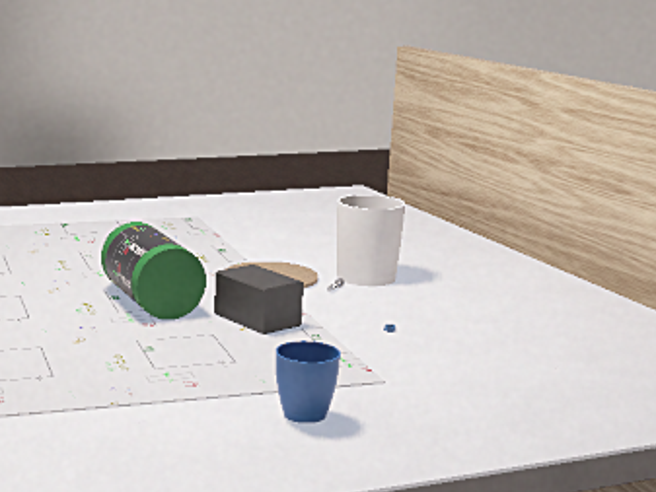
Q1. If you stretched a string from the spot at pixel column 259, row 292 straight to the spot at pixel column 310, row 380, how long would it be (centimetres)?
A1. Approx. 20.4 centimeters.

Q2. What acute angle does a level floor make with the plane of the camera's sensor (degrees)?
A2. Approx. 76°.

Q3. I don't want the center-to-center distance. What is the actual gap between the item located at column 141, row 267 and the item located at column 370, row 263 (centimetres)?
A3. Approx. 17.6 centimeters.

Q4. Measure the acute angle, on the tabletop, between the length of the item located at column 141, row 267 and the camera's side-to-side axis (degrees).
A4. Approx. 62°.

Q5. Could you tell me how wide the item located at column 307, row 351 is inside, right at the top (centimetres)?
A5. Approx. 4.5 centimeters.

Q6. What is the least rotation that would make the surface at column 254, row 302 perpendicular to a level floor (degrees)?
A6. Approx. 0°.

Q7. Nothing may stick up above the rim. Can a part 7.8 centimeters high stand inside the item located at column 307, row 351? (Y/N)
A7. N.

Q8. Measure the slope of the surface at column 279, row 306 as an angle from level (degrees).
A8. Approx. 90°.

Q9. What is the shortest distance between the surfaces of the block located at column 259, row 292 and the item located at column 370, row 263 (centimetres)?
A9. Approx. 13.2 centimeters.

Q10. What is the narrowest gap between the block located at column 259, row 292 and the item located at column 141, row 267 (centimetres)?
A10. Approx. 0.9 centimeters.

